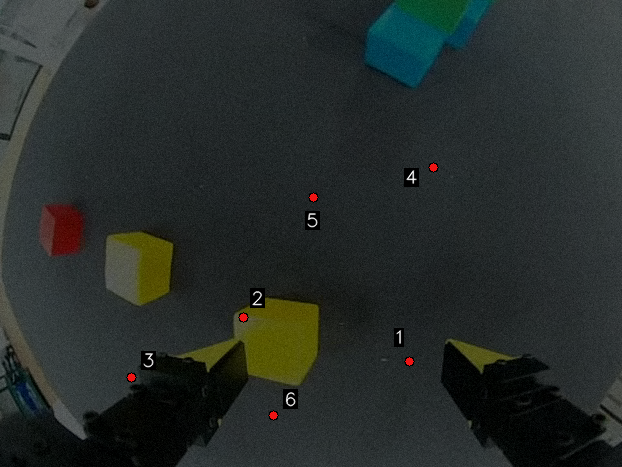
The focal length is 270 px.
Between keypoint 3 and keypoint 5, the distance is 197 mm.
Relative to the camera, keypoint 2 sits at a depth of 109 mm.
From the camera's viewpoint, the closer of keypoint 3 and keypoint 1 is keypoint 1.
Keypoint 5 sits 132 mm from the camera.
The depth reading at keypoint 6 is 142 mm.
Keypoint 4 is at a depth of 122 mm.
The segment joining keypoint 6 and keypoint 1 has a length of 91 mm.
